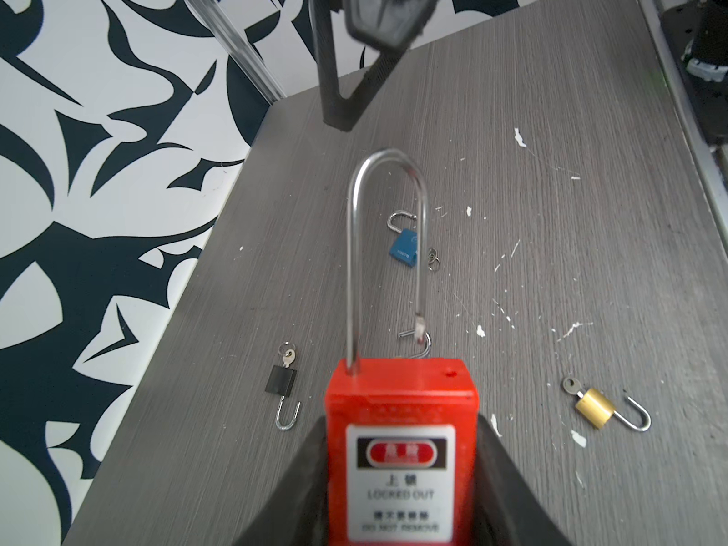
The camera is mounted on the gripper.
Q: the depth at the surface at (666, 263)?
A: Roughly 0.230 metres from the viewpoint.
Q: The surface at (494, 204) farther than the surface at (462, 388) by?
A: About 0.260 metres further away.
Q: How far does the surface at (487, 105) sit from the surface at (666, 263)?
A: About 0.291 metres apart.
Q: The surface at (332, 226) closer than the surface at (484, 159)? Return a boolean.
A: false
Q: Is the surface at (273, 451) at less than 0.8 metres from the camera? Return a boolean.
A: true
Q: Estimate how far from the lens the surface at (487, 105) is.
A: I'd estimate 0.408 metres.
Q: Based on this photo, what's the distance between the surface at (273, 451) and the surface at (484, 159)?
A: 0.402 metres or so.
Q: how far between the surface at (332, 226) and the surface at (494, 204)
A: It's about 0.233 metres.
